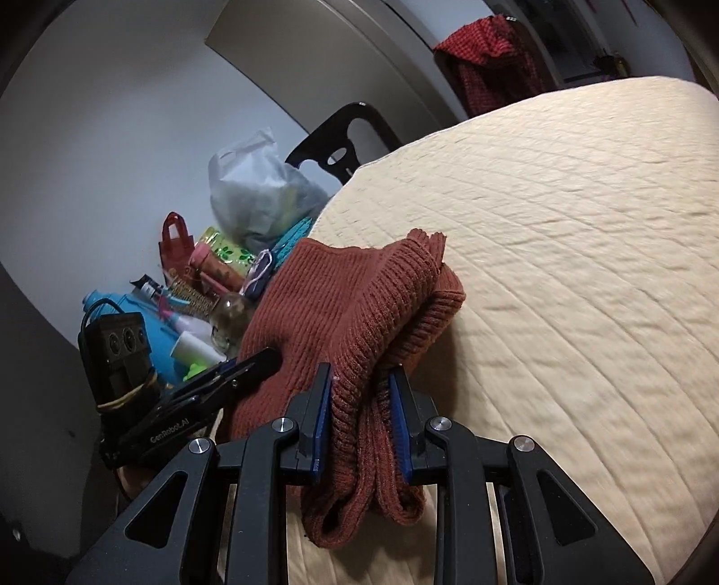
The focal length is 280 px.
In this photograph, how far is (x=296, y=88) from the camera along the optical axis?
896mm

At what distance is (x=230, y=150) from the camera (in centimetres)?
67.0

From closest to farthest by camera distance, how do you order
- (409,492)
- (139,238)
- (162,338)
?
(409,492) → (162,338) → (139,238)

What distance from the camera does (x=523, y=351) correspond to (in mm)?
143

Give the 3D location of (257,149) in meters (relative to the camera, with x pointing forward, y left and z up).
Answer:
(0.732, 0.310, 0.480)

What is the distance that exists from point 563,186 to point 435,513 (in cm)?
27.4

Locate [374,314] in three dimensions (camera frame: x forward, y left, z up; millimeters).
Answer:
(117, -8, -5)

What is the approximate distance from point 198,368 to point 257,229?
0.478 m

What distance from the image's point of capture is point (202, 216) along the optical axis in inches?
30.65

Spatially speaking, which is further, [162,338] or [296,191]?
[296,191]

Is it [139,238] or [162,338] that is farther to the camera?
[139,238]

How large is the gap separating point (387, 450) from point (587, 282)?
156 mm

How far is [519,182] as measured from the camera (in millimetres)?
229

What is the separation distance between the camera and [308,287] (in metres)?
0.183

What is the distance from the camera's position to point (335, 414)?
10.3 cm

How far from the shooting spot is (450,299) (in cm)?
12.5

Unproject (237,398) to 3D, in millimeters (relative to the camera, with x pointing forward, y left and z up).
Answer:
(156, 75, -61)

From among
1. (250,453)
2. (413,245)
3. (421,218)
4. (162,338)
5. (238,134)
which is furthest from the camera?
(238,134)

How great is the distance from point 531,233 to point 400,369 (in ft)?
0.541

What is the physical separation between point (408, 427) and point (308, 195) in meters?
0.811

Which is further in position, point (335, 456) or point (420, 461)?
point (335, 456)

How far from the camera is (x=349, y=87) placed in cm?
83.7

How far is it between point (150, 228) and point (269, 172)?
41.0 centimetres
